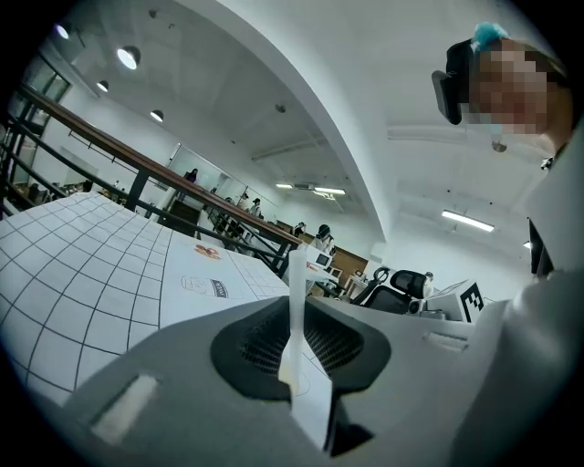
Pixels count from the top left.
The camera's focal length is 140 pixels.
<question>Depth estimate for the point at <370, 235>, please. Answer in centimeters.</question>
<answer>About 407.6 centimeters</answer>
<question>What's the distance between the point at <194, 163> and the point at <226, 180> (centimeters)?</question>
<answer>About 147.0 centimeters</answer>
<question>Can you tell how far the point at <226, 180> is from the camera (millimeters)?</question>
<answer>About 5399 millimeters</answer>
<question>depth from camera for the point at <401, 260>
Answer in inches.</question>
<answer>About 124.7 inches</answer>
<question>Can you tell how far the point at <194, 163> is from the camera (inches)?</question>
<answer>About 173.7 inches</answer>
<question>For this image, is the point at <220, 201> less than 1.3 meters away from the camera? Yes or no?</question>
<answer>Yes</answer>
